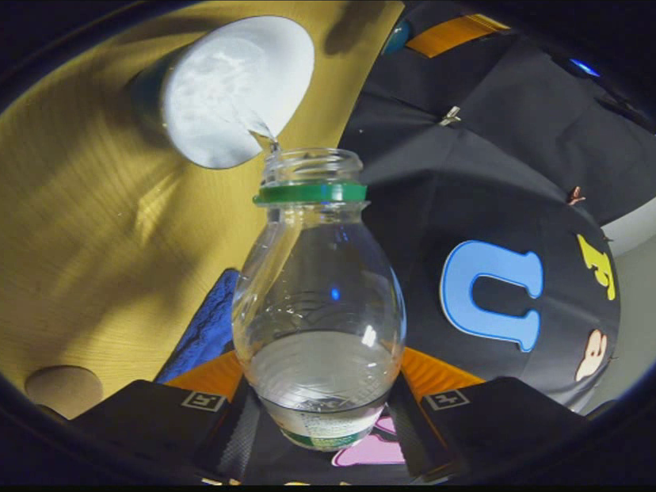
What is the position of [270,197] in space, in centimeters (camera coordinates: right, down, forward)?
(-1.8, -1.7, 7.7)

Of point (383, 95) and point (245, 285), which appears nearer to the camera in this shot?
point (245, 285)

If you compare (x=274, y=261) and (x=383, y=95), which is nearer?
(x=274, y=261)

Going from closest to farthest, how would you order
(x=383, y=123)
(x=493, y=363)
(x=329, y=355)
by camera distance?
1. (x=329, y=355)
2. (x=493, y=363)
3. (x=383, y=123)

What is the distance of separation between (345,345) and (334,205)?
50 mm

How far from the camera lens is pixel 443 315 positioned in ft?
1.61

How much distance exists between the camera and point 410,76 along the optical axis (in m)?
0.63

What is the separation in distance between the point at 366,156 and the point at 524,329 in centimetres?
64.1

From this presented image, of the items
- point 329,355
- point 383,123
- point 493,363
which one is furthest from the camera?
point 383,123

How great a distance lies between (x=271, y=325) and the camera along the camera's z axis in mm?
74

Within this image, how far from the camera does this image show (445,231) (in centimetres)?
53.9

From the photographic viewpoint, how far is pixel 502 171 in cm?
52.0

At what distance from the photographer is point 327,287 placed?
0.07 meters

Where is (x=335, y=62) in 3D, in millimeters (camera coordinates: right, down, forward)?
(17, -405, 372)

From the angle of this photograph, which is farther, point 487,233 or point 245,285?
point 487,233

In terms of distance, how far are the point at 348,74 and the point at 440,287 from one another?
1.969 feet

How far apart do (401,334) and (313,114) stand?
1.466ft

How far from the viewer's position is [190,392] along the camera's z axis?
68 millimetres

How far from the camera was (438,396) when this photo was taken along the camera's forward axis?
7.0 centimetres

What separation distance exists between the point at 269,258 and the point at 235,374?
0.07 metres

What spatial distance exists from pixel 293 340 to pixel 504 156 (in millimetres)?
731

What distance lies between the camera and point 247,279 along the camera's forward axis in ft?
0.27

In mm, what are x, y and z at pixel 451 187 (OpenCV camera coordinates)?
(301, -162, 551)
